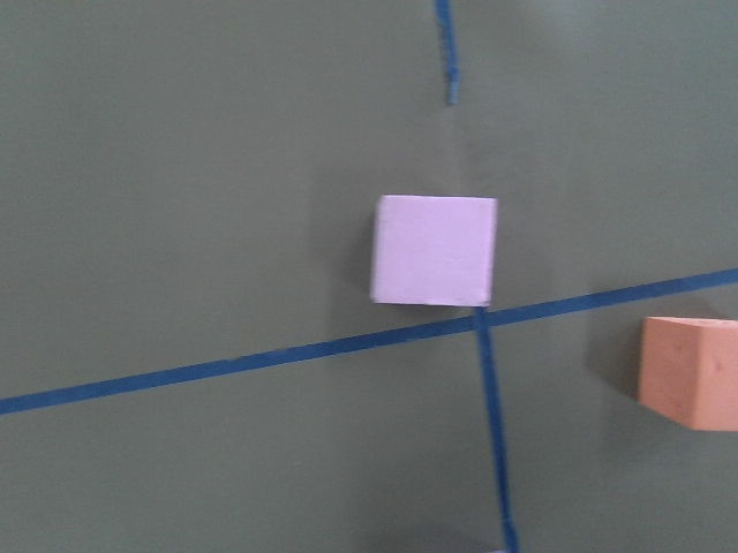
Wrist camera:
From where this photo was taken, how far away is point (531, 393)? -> Maybe 34.5 centimeters.
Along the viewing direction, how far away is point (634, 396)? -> 35.0 centimeters or so.
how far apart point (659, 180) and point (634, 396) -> My estimate is 14.2 centimeters.
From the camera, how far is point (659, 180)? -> About 34.5 centimeters.
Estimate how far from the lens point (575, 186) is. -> Somewhere near 34.1 centimeters.
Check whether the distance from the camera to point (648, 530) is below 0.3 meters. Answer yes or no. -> no
